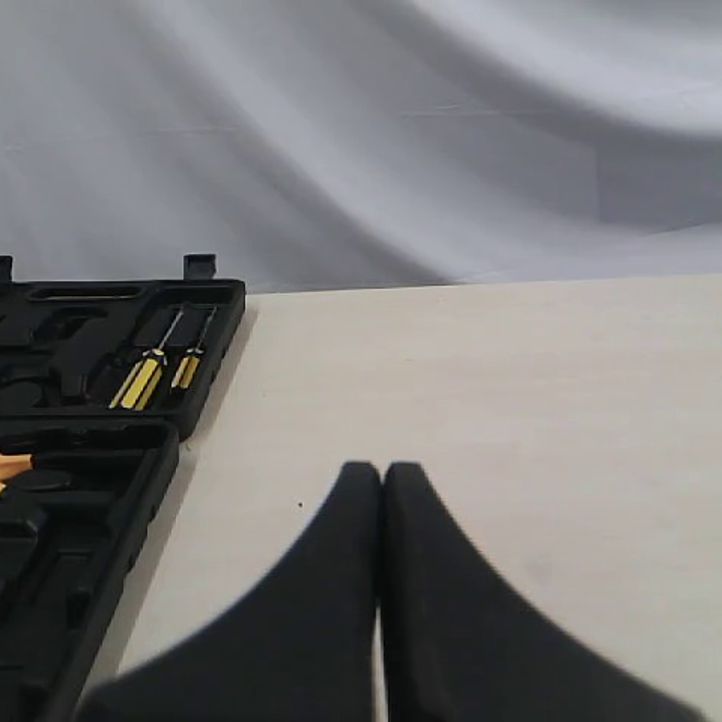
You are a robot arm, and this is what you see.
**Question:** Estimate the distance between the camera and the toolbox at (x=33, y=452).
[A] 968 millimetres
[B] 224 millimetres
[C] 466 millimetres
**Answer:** C

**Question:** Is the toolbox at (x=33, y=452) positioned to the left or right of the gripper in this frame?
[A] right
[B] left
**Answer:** B

